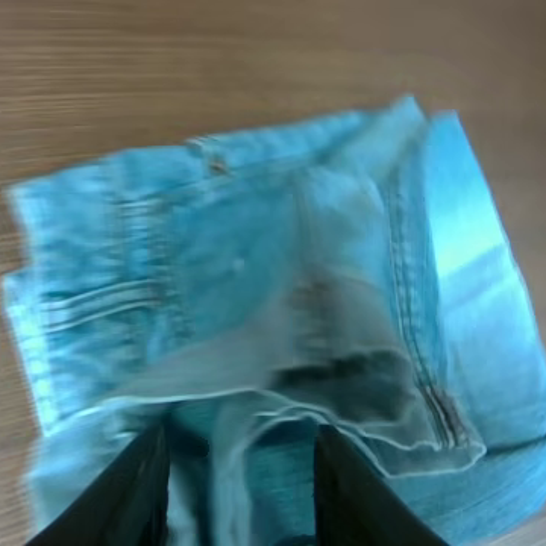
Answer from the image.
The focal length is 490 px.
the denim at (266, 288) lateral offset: Right: 0.01 metres
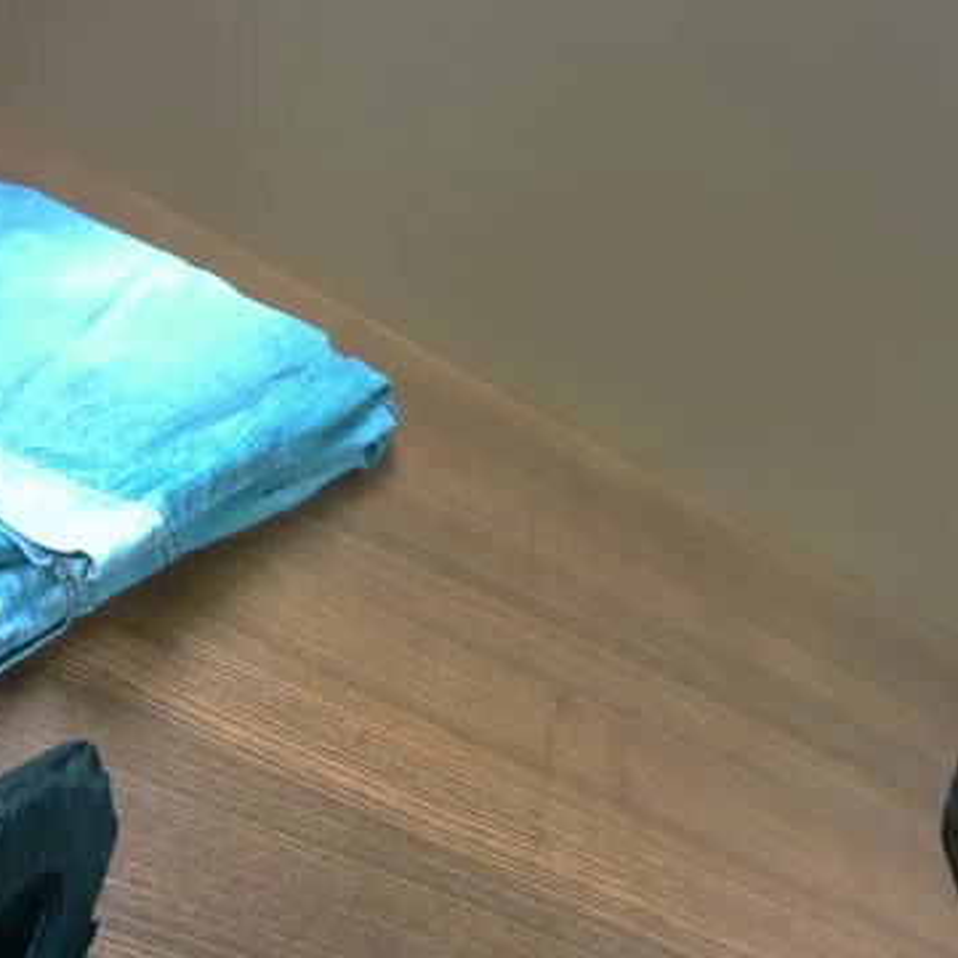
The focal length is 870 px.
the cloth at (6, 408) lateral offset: Left: 0.20 metres
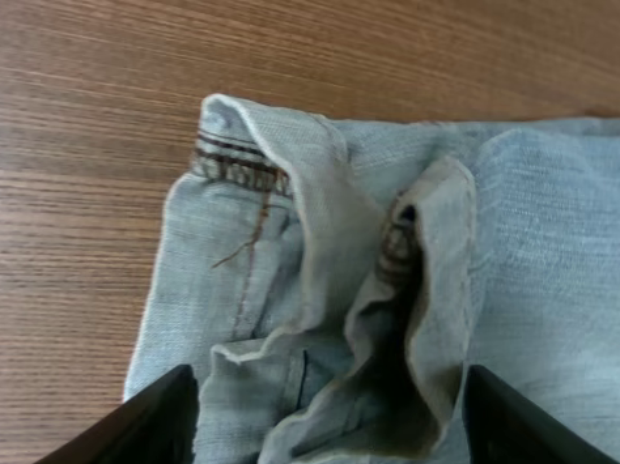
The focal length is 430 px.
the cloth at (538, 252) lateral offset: Right: 0.08 metres
